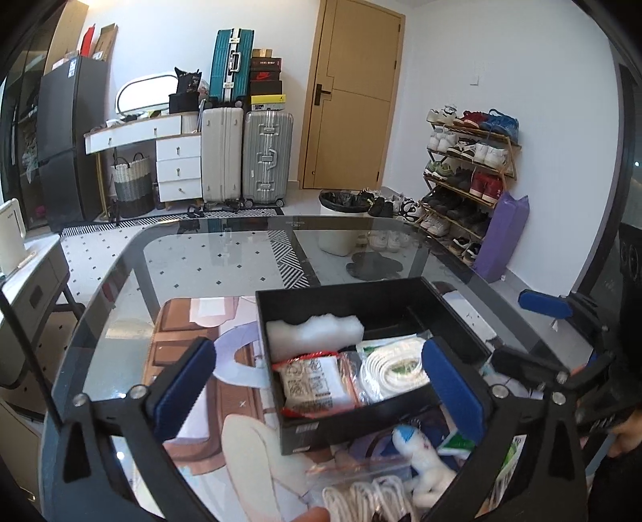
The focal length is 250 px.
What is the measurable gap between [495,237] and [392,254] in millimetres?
1105

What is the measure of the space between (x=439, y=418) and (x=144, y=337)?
0.321 m

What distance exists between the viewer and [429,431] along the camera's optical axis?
171mm

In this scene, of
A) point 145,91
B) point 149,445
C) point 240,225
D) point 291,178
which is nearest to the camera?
point 149,445

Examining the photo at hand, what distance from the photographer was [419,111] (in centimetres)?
182.4

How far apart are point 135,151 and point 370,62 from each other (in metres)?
2.340

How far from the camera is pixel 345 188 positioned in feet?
8.203

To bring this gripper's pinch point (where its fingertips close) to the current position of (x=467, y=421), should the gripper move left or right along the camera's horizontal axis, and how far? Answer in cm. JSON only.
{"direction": "right", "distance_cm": 4.9}

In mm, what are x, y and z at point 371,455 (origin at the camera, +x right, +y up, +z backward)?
(43, -153, -154)

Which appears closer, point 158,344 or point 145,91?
point 158,344

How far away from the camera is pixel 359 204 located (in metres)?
1.283

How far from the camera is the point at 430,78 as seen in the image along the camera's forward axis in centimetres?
155.1

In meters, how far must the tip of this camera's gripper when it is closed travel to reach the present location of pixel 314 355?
0.095

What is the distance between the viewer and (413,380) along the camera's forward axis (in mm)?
191

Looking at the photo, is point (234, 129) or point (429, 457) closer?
point (429, 457)

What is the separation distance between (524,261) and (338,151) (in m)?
1.907

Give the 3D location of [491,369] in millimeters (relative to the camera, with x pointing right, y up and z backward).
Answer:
(215, -128, -233)

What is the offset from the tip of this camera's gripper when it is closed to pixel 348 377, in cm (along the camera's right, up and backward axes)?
(2.6, -6.3, -7.2)

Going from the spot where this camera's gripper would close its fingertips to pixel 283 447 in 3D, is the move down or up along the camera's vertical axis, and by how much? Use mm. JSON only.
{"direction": "down", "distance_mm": 87}

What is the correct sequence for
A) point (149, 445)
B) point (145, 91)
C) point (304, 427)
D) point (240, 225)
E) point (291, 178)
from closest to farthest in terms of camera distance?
point (149, 445)
point (304, 427)
point (240, 225)
point (145, 91)
point (291, 178)

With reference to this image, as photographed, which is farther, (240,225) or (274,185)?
(274,185)

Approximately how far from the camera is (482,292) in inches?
15.28

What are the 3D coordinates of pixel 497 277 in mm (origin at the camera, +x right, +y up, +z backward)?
(1159, -70, -1293)

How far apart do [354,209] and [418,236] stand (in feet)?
2.106

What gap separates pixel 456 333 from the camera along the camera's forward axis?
20.0 centimetres

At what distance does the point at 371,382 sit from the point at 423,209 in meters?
1.937

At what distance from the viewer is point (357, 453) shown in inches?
6.08
